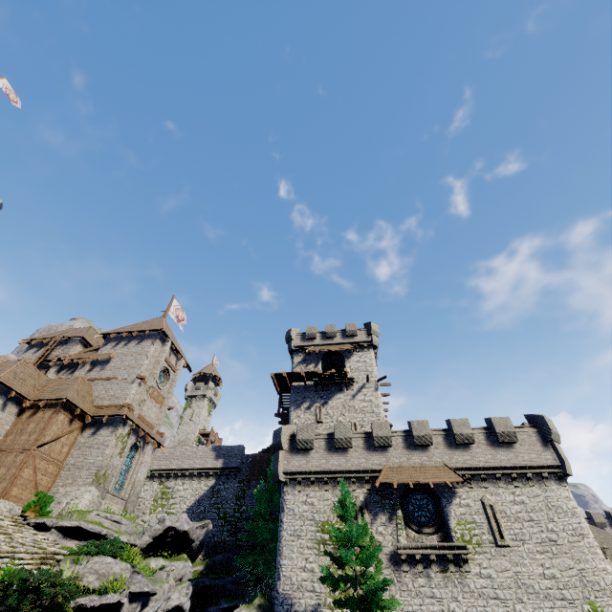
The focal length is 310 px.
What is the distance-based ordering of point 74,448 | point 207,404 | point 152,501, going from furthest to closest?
1. point 207,404
2. point 152,501
3. point 74,448

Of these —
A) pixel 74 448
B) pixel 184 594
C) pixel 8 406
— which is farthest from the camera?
pixel 74 448

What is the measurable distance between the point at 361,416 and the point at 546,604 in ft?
56.1

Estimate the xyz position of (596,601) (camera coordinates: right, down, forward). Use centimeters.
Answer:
(1595, 1621, 1681)

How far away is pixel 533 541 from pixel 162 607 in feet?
71.1

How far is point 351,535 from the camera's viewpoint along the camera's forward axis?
16734mm

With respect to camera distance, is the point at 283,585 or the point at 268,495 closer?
the point at 283,585

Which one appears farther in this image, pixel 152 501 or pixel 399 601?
pixel 152 501

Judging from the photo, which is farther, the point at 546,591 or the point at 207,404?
the point at 207,404

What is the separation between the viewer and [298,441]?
2419 cm

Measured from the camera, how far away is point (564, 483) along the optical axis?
814 inches

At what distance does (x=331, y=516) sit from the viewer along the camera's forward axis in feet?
69.4

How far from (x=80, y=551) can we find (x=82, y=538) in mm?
9597

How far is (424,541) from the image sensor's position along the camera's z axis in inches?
779

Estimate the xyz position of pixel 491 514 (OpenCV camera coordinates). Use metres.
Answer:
(12.14, 13.63, 19.97)

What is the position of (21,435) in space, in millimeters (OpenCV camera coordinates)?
(-20003, 9111, 21516)

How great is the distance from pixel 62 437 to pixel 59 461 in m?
1.62

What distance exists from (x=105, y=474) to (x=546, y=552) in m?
29.7

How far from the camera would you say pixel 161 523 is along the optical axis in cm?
2267

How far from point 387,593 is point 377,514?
390 cm

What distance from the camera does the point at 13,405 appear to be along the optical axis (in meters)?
22.5

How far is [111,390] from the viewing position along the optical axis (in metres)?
27.1

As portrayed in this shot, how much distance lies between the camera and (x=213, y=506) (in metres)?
34.3
